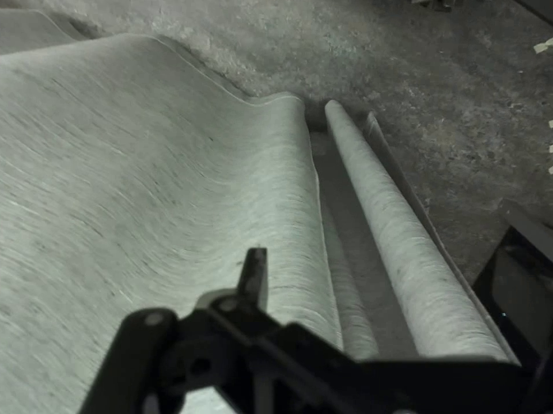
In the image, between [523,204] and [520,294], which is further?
[523,204]

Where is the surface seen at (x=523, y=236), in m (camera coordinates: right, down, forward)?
(0.832, 0.098, 1.380)

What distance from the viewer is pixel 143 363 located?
0.093 m

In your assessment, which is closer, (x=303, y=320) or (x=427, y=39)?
(x=303, y=320)

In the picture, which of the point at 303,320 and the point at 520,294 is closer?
the point at 520,294

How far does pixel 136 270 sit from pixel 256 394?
1.122 ft

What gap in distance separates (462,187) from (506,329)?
1.639 feet

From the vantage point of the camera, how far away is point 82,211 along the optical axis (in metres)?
0.428

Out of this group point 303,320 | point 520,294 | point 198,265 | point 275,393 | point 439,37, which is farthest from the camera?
point 439,37

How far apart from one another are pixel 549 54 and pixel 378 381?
1.537m

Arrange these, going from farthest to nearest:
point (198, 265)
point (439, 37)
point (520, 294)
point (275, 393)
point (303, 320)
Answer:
point (439, 37) → point (198, 265) → point (303, 320) → point (520, 294) → point (275, 393)

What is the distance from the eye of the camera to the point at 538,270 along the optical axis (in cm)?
13.2

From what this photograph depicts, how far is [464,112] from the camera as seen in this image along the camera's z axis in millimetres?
1350

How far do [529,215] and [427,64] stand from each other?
2.100 feet

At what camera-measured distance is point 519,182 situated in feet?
4.704

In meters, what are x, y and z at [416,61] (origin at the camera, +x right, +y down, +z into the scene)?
(0.433, -0.453, 1.292)

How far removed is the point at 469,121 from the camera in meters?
1.360

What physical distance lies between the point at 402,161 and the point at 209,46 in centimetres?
72.5

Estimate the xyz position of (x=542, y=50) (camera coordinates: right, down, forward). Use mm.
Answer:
(823, -484, 1269)

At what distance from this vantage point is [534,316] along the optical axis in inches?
5.09

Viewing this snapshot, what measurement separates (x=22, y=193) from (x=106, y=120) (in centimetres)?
22.7

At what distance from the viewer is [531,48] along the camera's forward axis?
1267 mm

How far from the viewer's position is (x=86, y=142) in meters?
0.524
